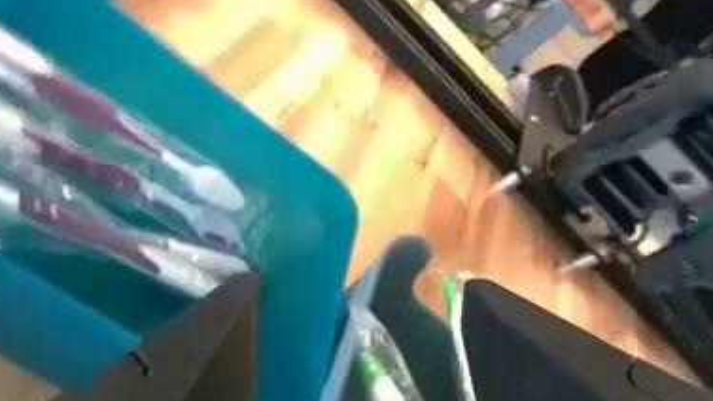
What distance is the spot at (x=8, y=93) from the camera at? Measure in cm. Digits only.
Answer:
19.6
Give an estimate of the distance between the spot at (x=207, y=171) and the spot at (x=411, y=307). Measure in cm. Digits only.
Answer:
11.7
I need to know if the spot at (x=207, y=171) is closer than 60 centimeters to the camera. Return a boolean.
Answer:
true
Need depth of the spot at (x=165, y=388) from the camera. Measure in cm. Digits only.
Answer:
6.4
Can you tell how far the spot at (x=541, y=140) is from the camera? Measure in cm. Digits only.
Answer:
59.7
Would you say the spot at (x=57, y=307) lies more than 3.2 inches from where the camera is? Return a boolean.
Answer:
true
